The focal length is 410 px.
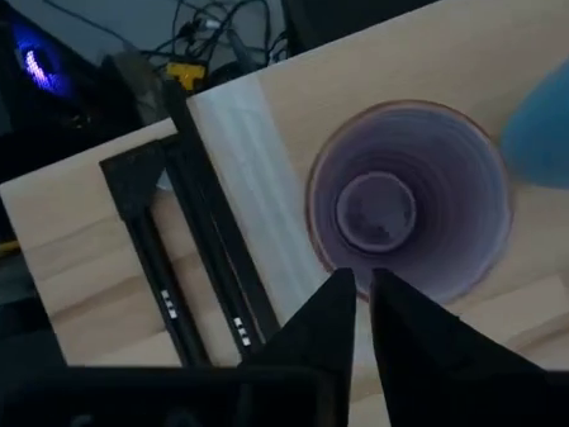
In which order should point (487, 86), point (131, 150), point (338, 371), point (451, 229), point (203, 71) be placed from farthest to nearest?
point (203, 71) > point (131, 150) > point (487, 86) > point (451, 229) > point (338, 371)

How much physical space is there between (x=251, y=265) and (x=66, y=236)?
0.280m

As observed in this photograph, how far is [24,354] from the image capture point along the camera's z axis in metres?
0.937

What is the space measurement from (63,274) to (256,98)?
0.967ft

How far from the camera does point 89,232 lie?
0.433 meters

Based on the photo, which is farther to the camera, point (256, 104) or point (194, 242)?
point (194, 242)

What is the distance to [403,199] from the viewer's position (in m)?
0.259

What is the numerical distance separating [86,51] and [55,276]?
114.7 cm

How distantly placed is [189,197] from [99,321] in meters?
0.157

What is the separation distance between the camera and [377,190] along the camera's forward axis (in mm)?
261

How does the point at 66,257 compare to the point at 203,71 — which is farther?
the point at 203,71

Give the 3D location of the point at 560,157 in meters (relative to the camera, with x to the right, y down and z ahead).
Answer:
(0.131, -0.027, 0.181)

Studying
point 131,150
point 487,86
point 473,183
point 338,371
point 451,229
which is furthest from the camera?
point 131,150

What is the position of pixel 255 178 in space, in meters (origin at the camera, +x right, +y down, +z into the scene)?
(-0.018, -0.023, 0.270)

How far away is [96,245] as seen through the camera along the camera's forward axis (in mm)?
433

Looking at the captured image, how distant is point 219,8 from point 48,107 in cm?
76.4

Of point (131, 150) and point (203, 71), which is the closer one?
point (131, 150)

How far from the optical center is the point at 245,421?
36 millimetres

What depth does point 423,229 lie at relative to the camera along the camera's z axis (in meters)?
0.240

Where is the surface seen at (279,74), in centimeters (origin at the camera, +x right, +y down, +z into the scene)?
(-0.3, -9.1, 27.1)

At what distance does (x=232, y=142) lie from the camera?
0.272 meters

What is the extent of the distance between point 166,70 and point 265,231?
1179 mm

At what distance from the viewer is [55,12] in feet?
4.499
